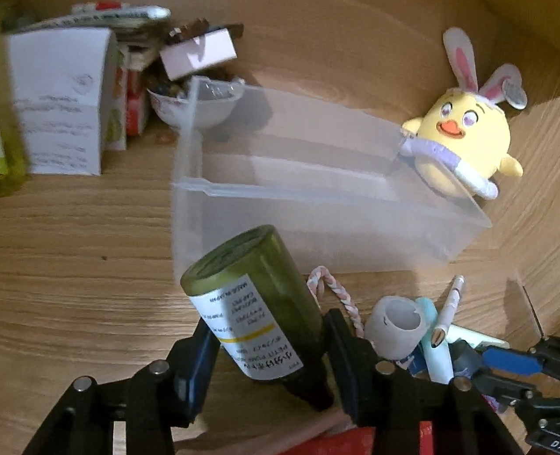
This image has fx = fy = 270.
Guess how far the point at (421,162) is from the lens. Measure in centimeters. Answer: About 28.2 cm
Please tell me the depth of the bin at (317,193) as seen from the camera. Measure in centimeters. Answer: About 13.1 cm
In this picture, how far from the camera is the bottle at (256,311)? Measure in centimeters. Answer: About 8.5 cm
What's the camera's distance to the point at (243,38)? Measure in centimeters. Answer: About 27.9 cm
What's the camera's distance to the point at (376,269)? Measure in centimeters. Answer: About 21.2 cm
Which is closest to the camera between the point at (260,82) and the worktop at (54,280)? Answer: The worktop at (54,280)
